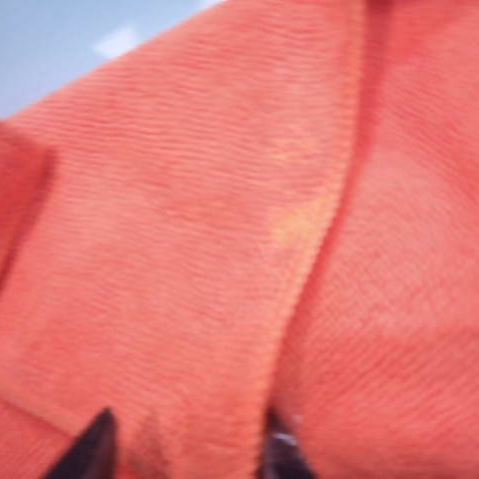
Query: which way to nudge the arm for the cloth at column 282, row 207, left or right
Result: right
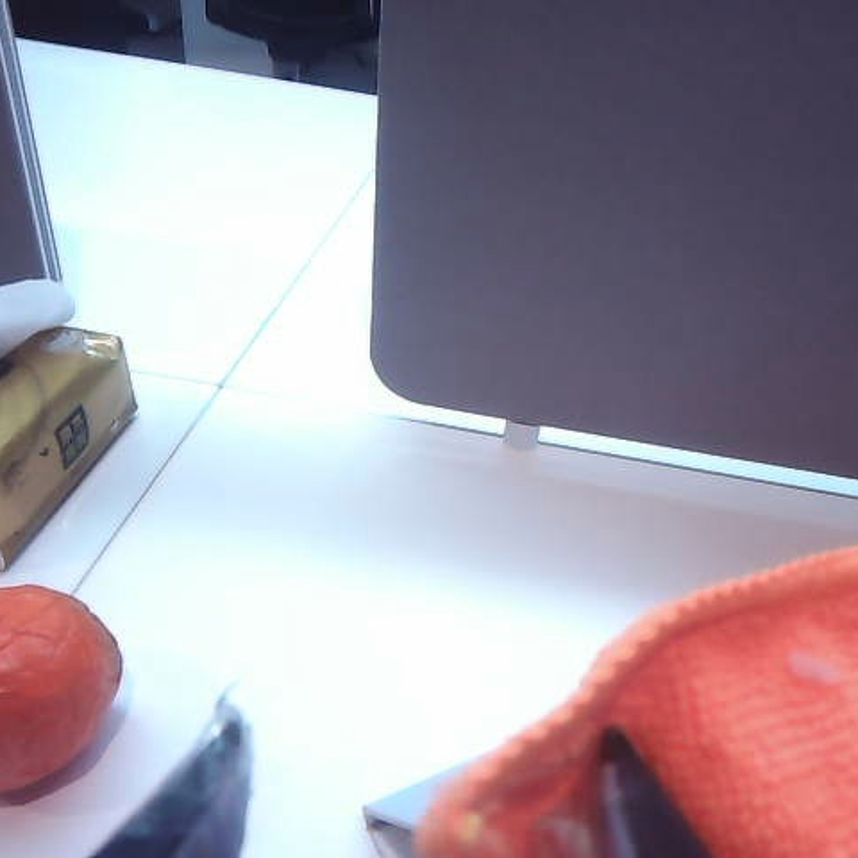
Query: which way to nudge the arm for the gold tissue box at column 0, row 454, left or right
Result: left
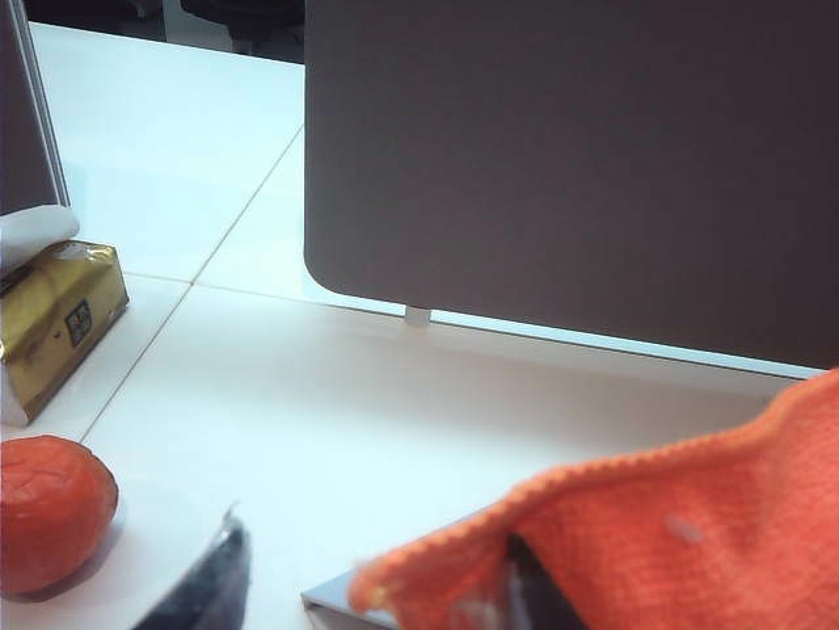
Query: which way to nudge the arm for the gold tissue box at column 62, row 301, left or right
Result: left
